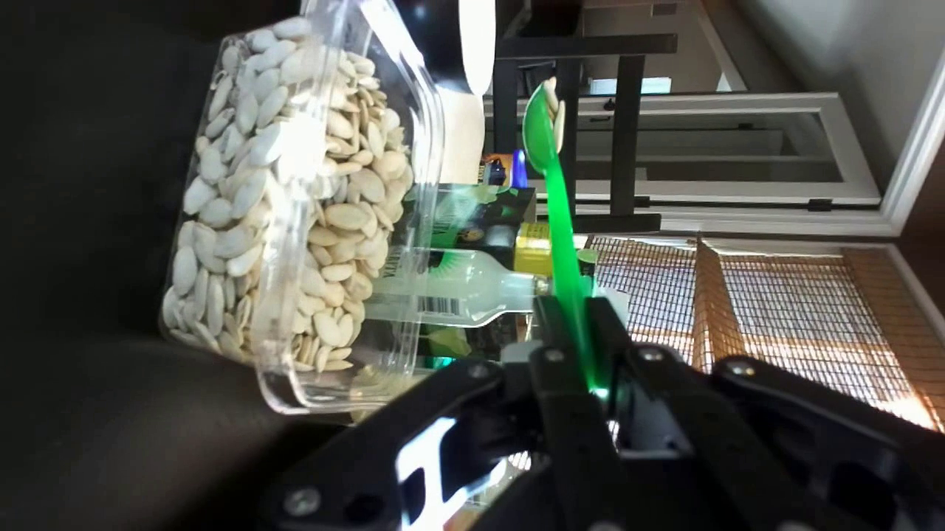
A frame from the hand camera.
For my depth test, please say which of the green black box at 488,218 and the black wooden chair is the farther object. the black wooden chair
